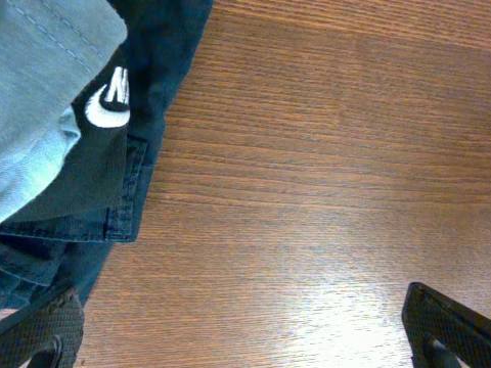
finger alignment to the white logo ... 5 cm left, 4 cm up
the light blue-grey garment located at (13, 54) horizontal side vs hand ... left
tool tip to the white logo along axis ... 6 cm
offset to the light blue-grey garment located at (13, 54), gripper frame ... 6 cm left, 6 cm up, 2 cm forward
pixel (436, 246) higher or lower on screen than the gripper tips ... higher
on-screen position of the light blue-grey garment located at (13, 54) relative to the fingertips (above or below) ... above
